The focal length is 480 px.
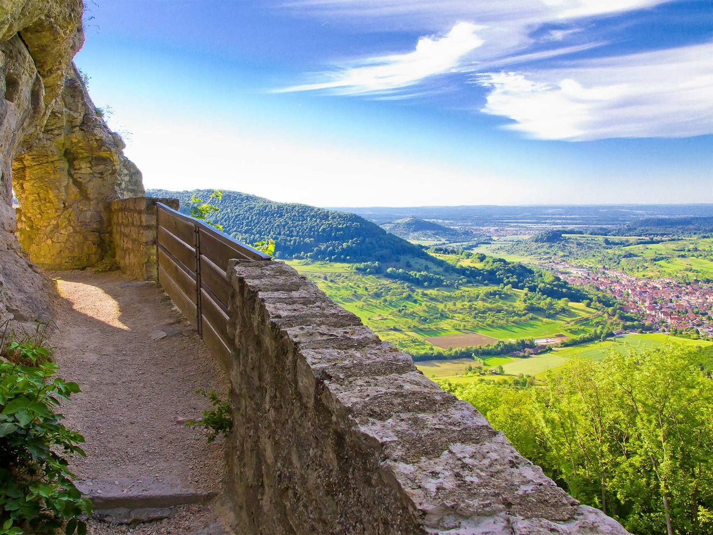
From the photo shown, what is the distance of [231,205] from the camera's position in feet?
81.7

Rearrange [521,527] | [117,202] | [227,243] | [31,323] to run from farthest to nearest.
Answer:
[117,202], [31,323], [227,243], [521,527]

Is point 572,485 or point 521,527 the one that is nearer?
point 521,527

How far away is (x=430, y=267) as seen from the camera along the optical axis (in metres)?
68.9

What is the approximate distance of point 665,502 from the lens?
16.3m

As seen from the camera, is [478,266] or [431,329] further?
[478,266]

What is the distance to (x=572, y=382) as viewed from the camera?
71.5 feet

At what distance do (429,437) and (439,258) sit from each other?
7370 cm

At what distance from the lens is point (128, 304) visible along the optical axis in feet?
21.0

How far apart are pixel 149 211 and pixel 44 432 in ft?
17.7

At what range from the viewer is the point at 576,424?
2005 cm

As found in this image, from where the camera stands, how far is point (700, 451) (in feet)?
56.3

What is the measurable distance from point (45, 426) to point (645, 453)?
20707 millimetres

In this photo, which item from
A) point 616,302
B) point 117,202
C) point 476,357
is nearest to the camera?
point 117,202

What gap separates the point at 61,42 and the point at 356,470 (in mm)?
6733

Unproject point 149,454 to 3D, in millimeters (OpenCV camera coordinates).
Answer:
(-1365, 1233, 3197)

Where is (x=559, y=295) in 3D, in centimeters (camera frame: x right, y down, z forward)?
(2765, 383, 6600)

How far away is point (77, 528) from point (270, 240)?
6.94 m

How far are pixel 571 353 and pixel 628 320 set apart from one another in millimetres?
38174

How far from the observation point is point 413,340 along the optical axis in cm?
4862

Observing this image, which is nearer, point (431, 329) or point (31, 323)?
point (31, 323)

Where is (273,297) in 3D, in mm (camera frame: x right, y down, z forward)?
(-437, 157, 2559)

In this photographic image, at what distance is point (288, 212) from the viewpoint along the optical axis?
1281 inches
